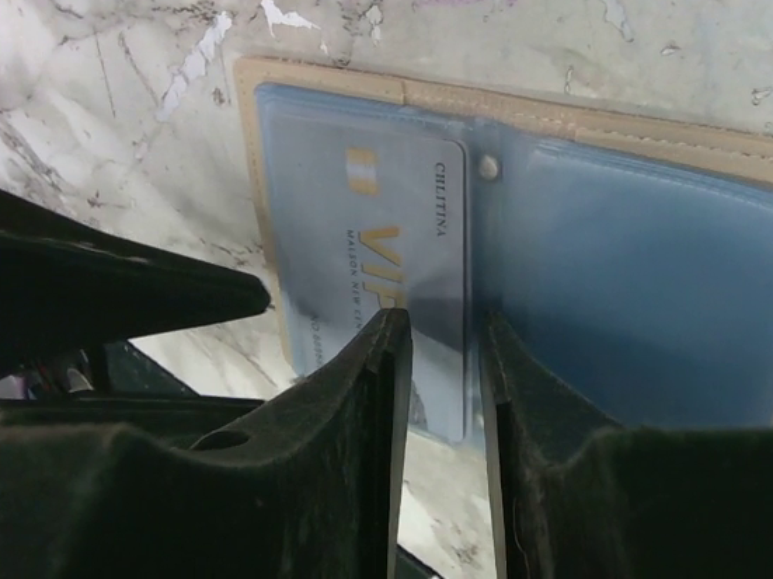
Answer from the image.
Input: How far is the card holder at (646, 262) from the end effector fingertips?
Output: About 0.054 m
